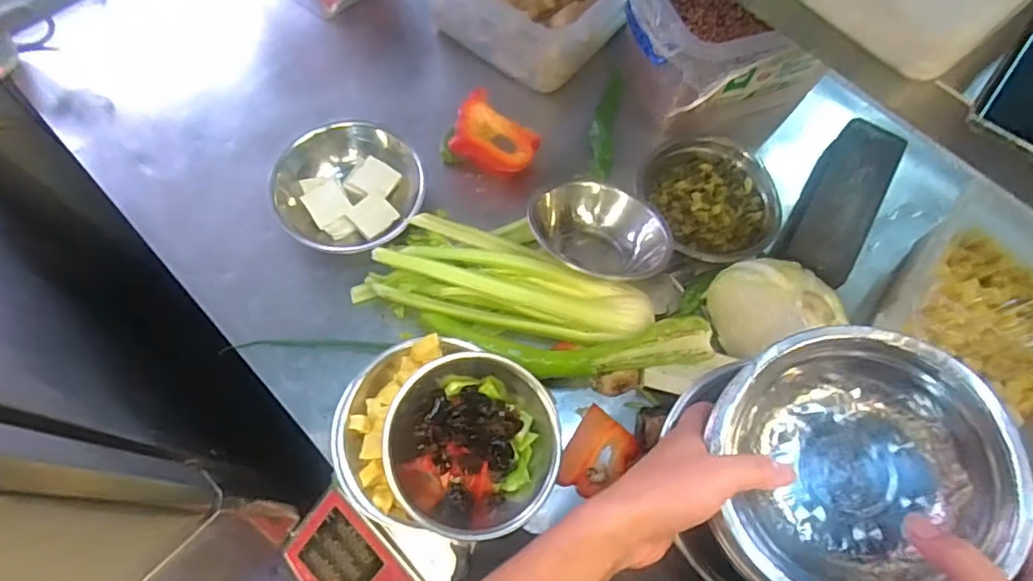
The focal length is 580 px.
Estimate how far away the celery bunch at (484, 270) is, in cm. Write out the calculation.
Edges: (371, 253), (653, 307)
Physical span ≈ 30.0 cm
Span in the image = √((653 - 371)² + (307 - 253)²) = 287 px
Depth = focal length · physical span / span in the image = 580 · 30.0 / 287 = 60.6 cm
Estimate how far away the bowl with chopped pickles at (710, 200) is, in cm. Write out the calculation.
Edges: (639, 197), (778, 197)
Physical span ≈ 16.0 cm
Span in the image = 778 - 639 = 139 px
Depth = focal length · physical span / span in the image = 580 · 16.0 / 139 = 66.8 cm
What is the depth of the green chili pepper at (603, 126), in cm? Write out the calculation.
Edges: (613, 72), (599, 180)
Physical span ≈ 13.3 cm
Span in the image = √((613 - 599)² + (180 - 72)²) = 109 px
Depth = focal length · physical span / span in the image = 580 · 13.3 / 109 = 70.8 cm
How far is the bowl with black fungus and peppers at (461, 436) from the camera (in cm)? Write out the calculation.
Edges: (471, 352), (471, 542)
Physical span ≈ 16.5 cm
Span in the image = 542 - 352 = 190 px
Depth = focal length · physical span / span in the image = 580 · 16.5 / 190 = 50.4 cm
